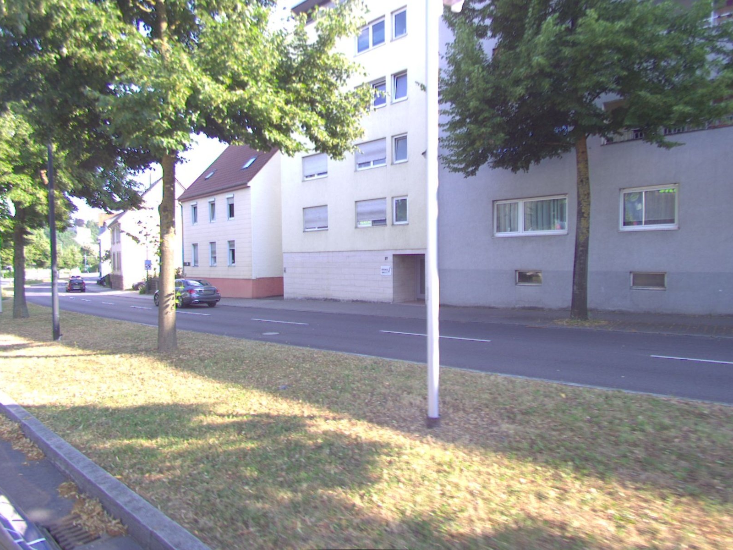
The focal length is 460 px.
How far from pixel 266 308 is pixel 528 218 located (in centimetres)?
1256

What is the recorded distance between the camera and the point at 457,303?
18347 millimetres

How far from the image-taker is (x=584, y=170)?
42.7ft

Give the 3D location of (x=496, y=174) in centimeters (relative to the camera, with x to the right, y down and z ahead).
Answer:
(484, -364, 1711)

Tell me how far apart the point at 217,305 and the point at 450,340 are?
51.1 feet

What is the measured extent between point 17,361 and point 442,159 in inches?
313

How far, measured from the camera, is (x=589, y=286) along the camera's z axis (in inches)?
514

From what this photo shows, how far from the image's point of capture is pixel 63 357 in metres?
7.88

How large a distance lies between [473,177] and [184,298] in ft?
47.3

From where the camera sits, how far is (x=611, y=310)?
1480 centimetres

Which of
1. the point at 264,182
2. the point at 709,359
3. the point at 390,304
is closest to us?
the point at 709,359

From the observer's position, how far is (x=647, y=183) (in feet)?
46.1

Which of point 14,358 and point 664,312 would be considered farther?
point 664,312

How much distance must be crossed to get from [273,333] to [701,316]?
12.1 metres

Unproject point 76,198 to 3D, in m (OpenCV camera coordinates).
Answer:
(-10.30, -2.65, 16.12)

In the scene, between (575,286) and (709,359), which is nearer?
(709,359)

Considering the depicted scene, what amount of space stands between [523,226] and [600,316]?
4208mm

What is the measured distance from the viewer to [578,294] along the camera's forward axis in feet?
50.5

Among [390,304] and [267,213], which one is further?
[267,213]

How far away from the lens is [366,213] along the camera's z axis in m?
21.4

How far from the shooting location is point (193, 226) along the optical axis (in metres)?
32.7

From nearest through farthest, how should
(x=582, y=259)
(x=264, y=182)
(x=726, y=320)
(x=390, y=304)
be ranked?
1. (x=726, y=320)
2. (x=582, y=259)
3. (x=390, y=304)
4. (x=264, y=182)

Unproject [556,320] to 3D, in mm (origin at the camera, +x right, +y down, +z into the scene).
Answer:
(5706, 1323, 13770)
